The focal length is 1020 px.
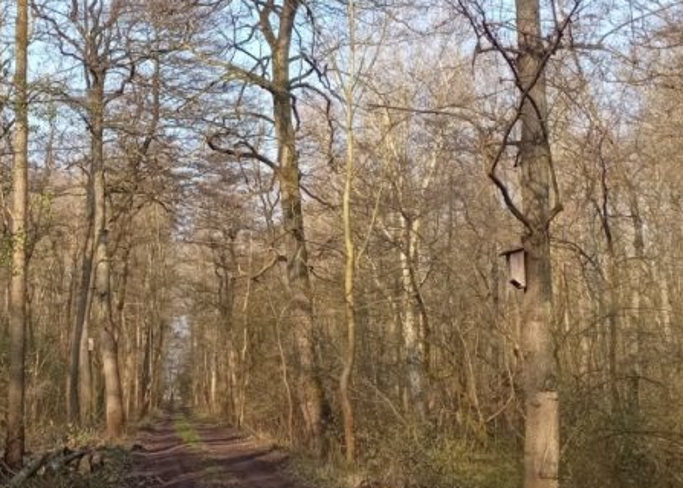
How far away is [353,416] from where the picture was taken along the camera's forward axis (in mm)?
20377

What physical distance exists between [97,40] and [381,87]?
265 inches

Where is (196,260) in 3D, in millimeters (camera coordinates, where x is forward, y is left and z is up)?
(40348, 5737, -676)

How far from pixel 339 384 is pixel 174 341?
45.7 metres

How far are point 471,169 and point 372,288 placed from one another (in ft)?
10.9

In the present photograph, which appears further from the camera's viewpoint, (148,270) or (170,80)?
(148,270)

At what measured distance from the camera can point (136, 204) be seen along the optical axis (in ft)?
85.8

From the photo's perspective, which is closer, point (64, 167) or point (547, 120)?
point (547, 120)

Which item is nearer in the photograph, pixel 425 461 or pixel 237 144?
pixel 425 461

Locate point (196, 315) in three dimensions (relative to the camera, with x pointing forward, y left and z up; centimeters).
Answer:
(4875, 692, -340)

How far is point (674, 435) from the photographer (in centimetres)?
1352

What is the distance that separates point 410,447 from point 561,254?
5032 mm

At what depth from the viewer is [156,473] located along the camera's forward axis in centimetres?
1837

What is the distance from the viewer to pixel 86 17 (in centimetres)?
2304

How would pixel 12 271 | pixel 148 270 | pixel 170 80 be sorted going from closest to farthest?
1. pixel 12 271
2. pixel 170 80
3. pixel 148 270

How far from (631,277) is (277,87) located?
740cm

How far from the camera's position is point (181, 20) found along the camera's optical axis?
68.7 ft

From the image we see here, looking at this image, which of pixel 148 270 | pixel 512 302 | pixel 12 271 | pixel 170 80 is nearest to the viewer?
pixel 12 271

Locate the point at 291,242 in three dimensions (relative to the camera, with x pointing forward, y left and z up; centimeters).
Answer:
(2076, 104, 4)

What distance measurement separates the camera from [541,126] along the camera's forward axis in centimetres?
1044

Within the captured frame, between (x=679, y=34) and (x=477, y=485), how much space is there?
270 inches

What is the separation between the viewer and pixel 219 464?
813 inches

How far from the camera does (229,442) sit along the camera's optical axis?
2843cm
